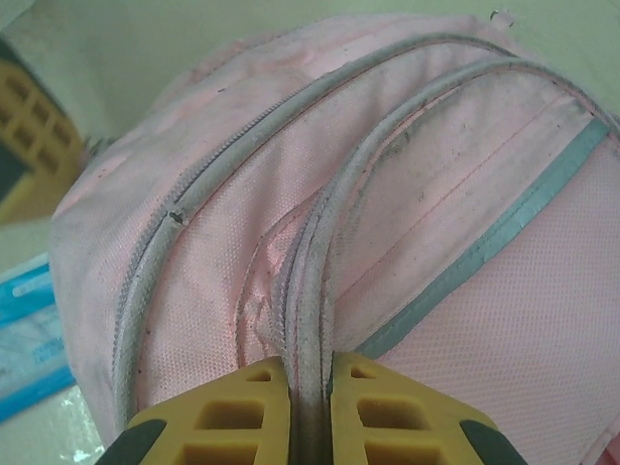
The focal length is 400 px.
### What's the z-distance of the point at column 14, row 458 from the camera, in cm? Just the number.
22.5

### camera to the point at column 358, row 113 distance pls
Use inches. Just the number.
4.8

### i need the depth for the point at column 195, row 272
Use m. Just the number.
0.100

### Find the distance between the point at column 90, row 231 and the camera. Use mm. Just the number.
115

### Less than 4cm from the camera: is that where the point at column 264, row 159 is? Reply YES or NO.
NO

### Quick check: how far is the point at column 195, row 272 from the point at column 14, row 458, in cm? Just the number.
22.1

